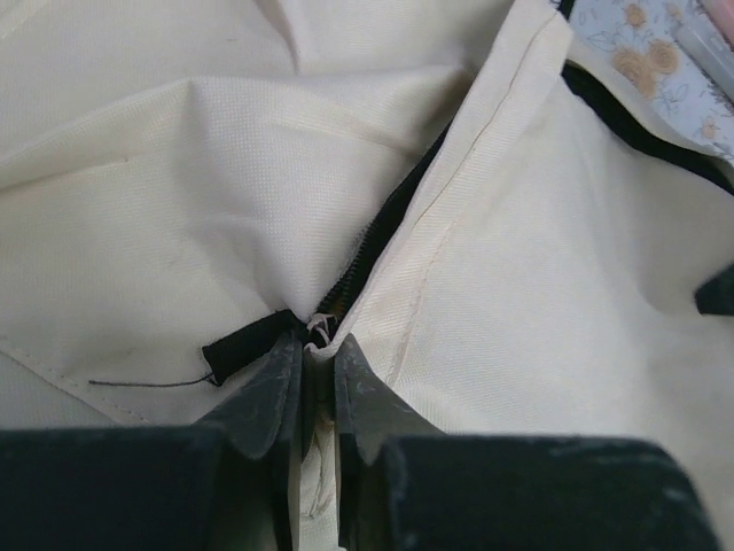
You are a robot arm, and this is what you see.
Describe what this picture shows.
A dark two-fingered gripper pinches a cream-colored fabric item with a black zipper, with a bit of floral-patterned surface visible in the top right corner.
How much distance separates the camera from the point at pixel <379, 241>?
17.8 centimeters
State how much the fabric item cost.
Can't tell from the photo.
